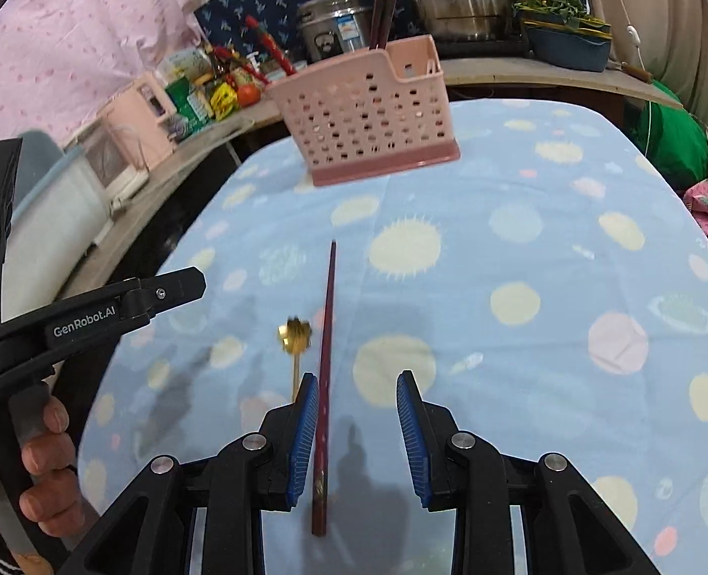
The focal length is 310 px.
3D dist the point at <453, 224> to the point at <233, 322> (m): 0.214
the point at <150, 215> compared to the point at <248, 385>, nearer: point at <248, 385>
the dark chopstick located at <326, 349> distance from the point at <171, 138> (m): 0.780
